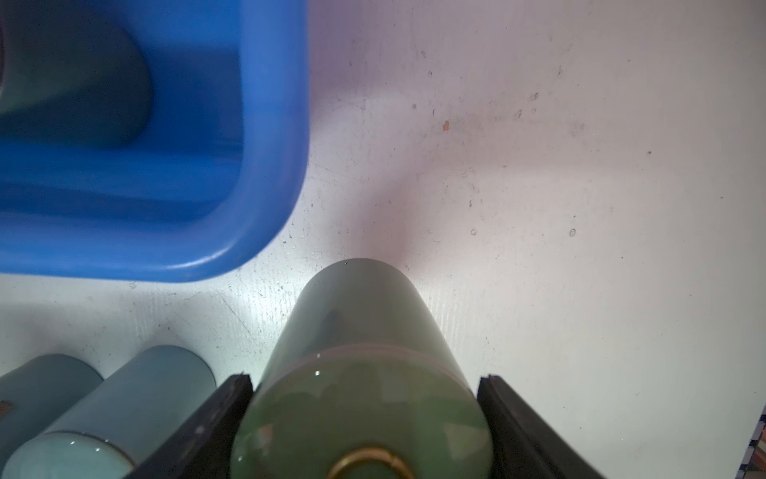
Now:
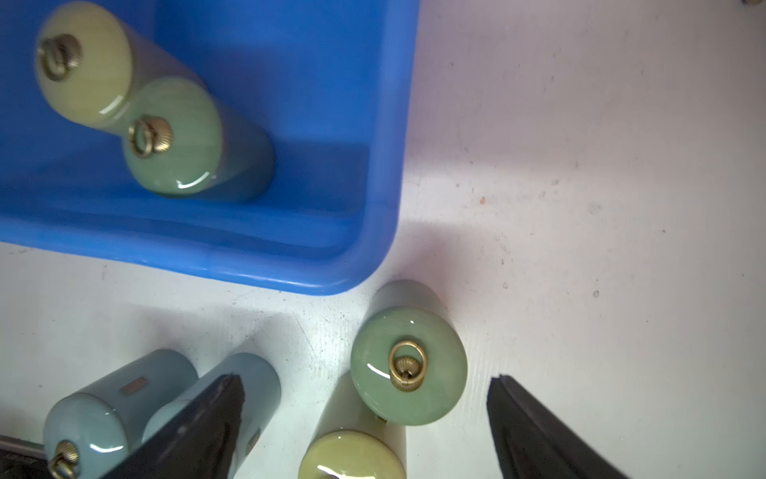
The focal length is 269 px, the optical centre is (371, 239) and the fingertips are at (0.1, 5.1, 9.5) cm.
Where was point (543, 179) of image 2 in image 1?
[519, 94]
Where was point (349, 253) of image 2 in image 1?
[228, 203]
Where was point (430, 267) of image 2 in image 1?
[384, 217]
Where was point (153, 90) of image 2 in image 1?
out of view
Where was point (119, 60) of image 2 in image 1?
out of view
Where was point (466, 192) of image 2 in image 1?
[425, 115]
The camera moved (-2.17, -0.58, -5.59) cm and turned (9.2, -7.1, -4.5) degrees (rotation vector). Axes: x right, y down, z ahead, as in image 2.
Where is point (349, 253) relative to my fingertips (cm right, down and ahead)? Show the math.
Match in image 1: (228, 203)
Lens distortion: small
Without the rotation = (228, 203) rotated by (-9.2, 7.1, 4.5) degrees = (271, 238)
Shift in x = 271 - 349 = -78 px
Pixels from centre = 271 - 371 = -100 px
Depth = (focal length · move right - pixels from centre · move ahead) / shift = (269 · (-2.17) - (-100) · (-5.59)) / (-78) = (-583.73 - 559) / (-78) = -1142.73 / (-78) = 14.7 cm
Right of the camera = (x - centre x) · depth / focal length = (349 - 371) · 14.7 / 269 = -1.2 cm
Down from the camera = (y - centre y) · depth / focal length = (253 - 239) · 14.7 / 269 = 0.8 cm
Offset = (right, down, depth) - fingertips = (-1.2, 0.8, 14.7) - (0.1, 5.1, 9.5) = (-1.3, -4.3, 5.2) cm
Between the fingers? no
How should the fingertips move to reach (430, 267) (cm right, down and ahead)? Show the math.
Match in image 1: (384, 217)
Lens distortion: small, but non-square pixels can throw off triangulation
Estimated depth ≈ 26.1 cm
Right of the camera = (x - centre x) · depth / focal length = (430 - 371) · 26.1 / 269 = 5.7 cm
Down from the camera = (y - centre y) · depth / focal length = (267 - 239) · 26.1 / 269 = 2.7 cm
Offset = (right, down, depth) - fingertips = (5.7, 2.7, 26.1) - (0.1, 5.1, 9.5) = (5.6, -2.4, 16.6) cm
Between the fingers? no
